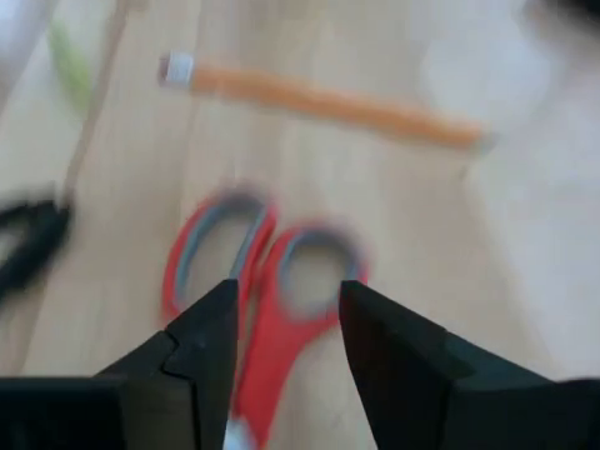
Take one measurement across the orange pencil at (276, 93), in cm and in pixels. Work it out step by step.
Physical size ≈ 18.0 cm
Edge pixels: (161, 66), (477, 142)
Size in pixels = √((477 - 161)² + (142 - 66)²) = 325 px
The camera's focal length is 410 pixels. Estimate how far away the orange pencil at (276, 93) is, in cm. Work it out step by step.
Distance from the camera = focal length · physical size / size in pixels = 410 · 18.0 / 325 = 22.7 cm
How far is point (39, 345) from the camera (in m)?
0.137
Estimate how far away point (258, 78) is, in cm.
23.0
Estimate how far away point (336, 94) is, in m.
0.230
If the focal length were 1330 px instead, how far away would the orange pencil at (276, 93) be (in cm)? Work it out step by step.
Distance from the camera = focal length · physical size / size in pixels = 1330 · 18.0 / 325 = 73.7 cm
